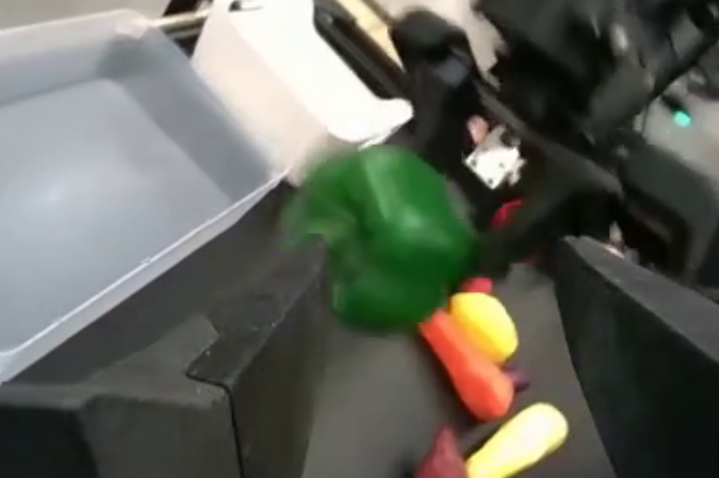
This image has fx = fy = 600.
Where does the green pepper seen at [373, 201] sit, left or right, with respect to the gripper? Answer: It's left for the green pepper seen at [373, 201].
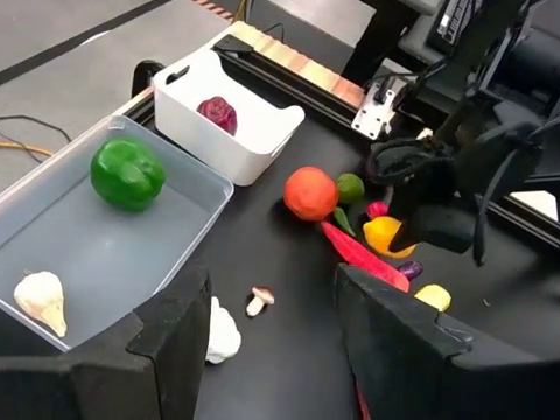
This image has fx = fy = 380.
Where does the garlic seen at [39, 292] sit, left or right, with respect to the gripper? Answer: It's left for the garlic seen at [39, 292].
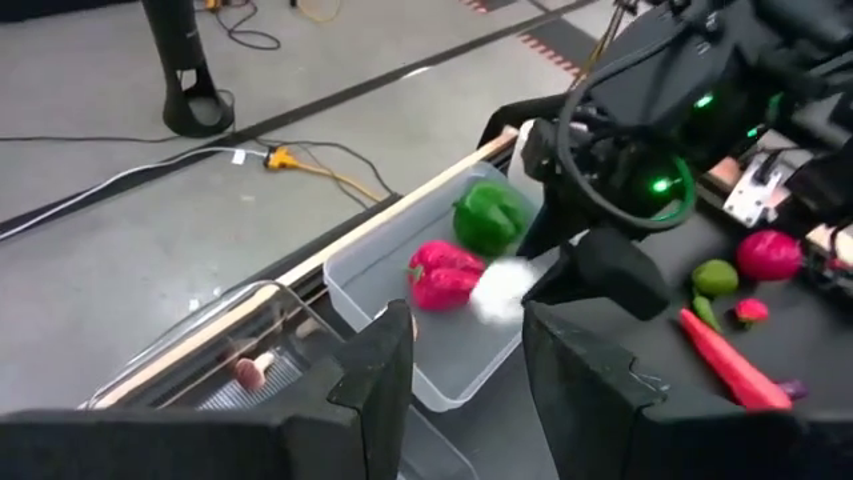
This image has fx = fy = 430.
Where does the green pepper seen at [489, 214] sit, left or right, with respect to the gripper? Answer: It's right for the green pepper seen at [489, 214].
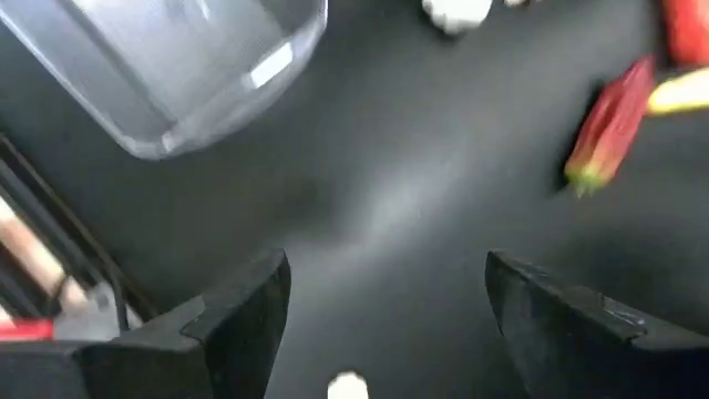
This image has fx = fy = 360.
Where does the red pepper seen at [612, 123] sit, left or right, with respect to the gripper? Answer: It's right for the red pepper seen at [612, 123].
